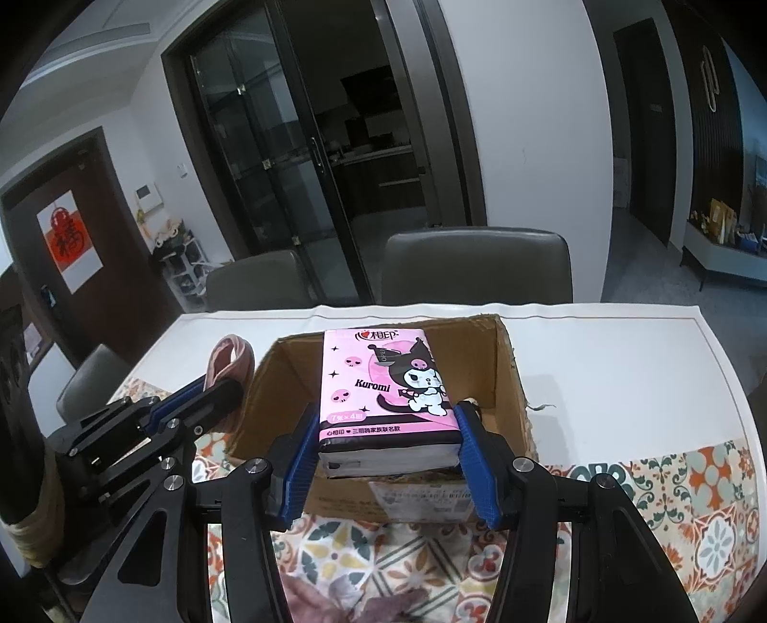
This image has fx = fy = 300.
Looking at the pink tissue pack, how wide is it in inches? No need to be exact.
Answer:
2 inches
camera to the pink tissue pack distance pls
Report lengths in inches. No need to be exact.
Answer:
4 inches
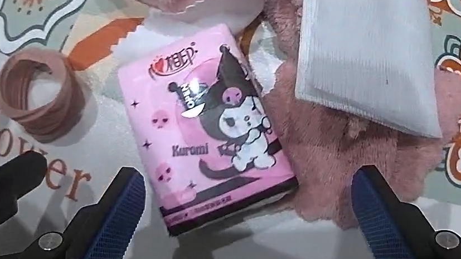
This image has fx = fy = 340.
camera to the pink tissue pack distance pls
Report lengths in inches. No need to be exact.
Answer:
5 inches
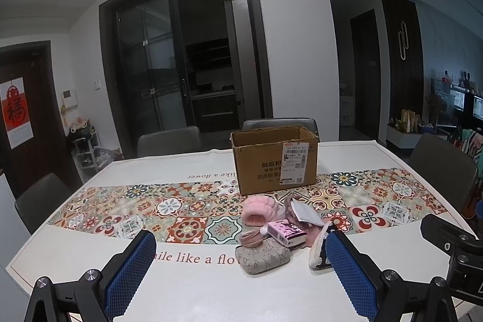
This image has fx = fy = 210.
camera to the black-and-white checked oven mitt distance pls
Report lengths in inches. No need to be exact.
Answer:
13 inches
